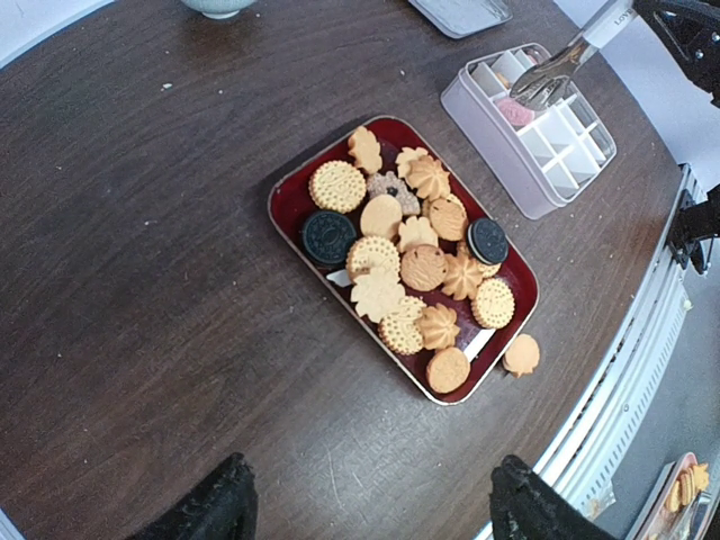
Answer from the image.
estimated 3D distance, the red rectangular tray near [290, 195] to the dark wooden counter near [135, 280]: 14.6 cm.
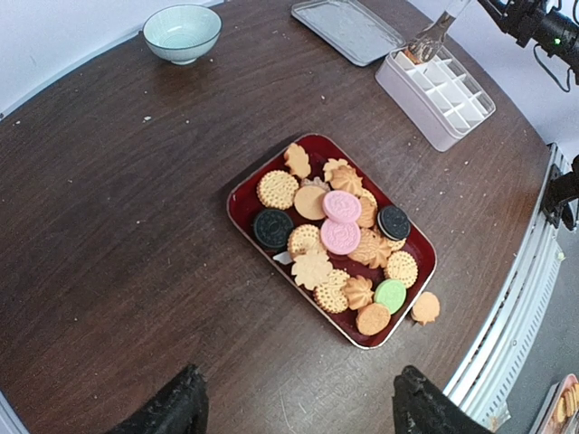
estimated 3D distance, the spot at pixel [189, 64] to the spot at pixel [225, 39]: 8.3 cm.
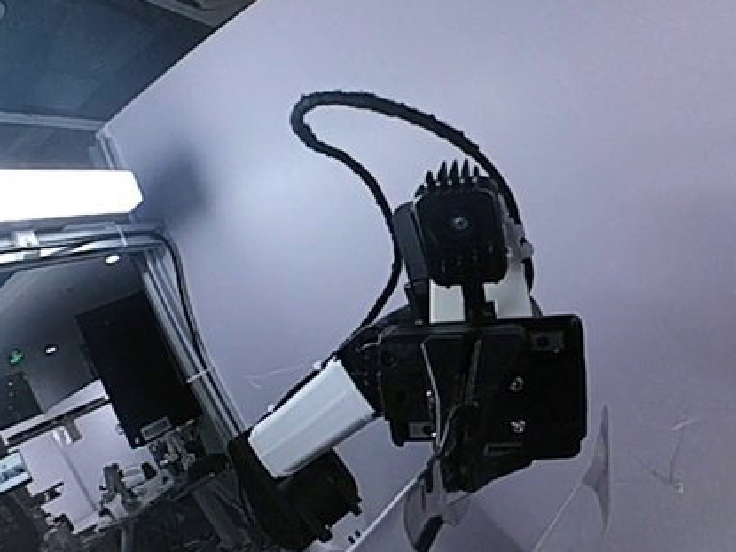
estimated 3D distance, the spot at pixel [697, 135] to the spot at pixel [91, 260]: 71.5 cm.
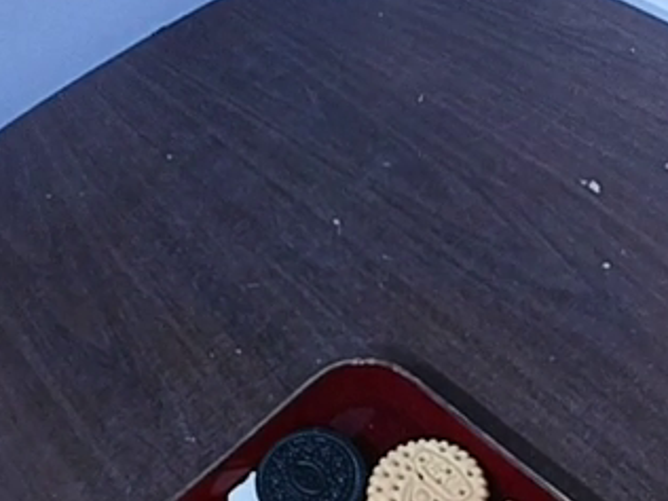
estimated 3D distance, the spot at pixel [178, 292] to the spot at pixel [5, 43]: 31.4 cm.
